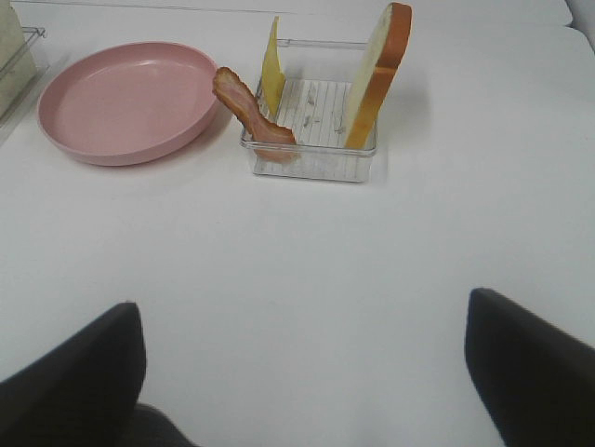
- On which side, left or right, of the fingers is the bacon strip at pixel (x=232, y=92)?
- left
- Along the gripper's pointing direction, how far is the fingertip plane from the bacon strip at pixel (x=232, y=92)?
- 34.9 cm
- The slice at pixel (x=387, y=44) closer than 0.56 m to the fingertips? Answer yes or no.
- yes
